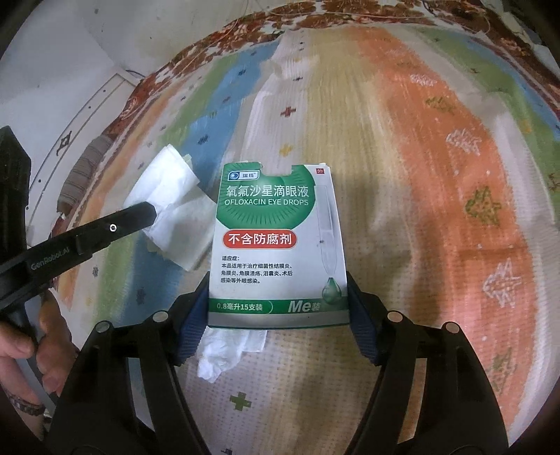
Prompt: Ranking point (290, 326) and point (198, 256) by distance from the camera, which comes out farther?
Response: Point (198, 256).

Prompt: Point to a crumpled tissue, then give the depth in inches.
Response: (223, 354), 5.3 inches

Prompt: Find the bedspread and give the pixel.
Response: (402, 182)

Prompt: Point to an eye-drop box.
Response: (276, 242)

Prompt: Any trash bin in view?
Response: No.

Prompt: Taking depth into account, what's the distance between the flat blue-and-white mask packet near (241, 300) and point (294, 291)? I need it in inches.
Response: Flat blue-and-white mask packet not visible.

